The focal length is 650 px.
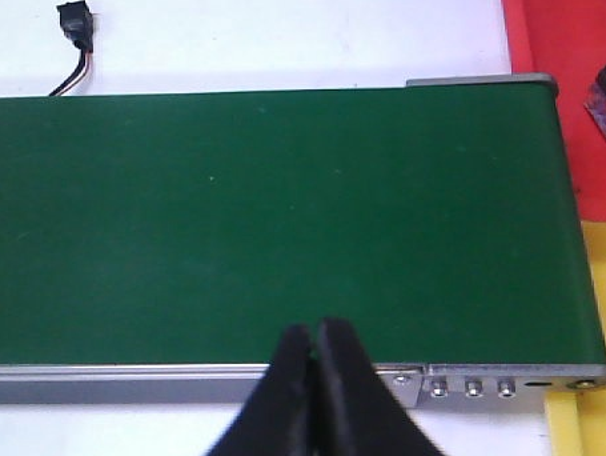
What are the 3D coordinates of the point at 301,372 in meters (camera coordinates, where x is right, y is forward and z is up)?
(0.000, 0.094, -0.020)

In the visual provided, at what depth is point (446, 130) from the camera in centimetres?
33.1

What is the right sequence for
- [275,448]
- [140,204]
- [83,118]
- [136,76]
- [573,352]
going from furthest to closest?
[136,76] → [83,118] → [140,204] → [573,352] → [275,448]

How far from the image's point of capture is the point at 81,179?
1.101 ft

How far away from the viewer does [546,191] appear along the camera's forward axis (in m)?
0.31

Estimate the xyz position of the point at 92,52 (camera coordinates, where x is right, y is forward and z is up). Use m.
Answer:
(-0.149, 0.464, 0.124)

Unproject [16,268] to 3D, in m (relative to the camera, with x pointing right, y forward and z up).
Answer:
(-0.135, 0.316, -0.019)

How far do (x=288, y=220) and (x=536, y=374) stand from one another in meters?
0.13

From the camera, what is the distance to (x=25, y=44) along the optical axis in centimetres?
47.3

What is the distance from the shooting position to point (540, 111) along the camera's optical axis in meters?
0.33

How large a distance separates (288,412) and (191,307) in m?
0.22

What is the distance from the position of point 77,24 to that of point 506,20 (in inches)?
11.49

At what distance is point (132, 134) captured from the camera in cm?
34.5

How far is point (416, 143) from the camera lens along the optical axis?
0.33 meters

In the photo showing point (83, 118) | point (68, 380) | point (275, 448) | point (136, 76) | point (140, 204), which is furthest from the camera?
point (136, 76)

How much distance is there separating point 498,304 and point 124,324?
167 mm

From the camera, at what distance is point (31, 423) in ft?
1.16

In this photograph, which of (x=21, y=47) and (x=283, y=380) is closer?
(x=283, y=380)

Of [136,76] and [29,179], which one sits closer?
[29,179]

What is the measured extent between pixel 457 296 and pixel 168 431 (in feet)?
0.54

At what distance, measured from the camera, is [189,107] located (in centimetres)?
35.0

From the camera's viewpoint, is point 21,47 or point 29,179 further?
point 21,47

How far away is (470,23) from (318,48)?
0.352 feet
